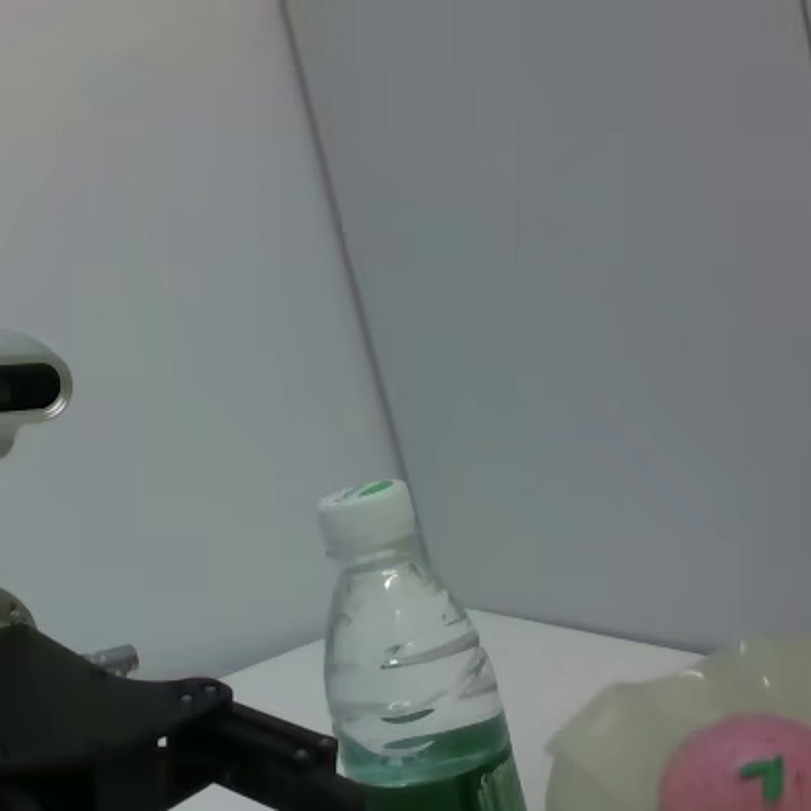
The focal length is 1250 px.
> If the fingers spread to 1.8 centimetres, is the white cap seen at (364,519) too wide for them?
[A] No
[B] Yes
[B]
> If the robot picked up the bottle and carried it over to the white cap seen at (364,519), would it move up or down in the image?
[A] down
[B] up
[B]
